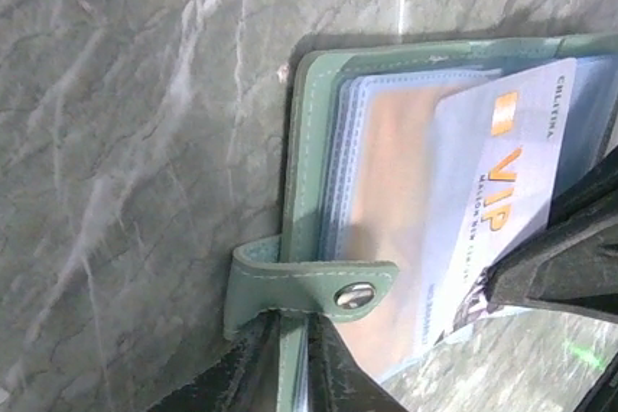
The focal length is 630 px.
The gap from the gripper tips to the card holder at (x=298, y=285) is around 1.4 cm.
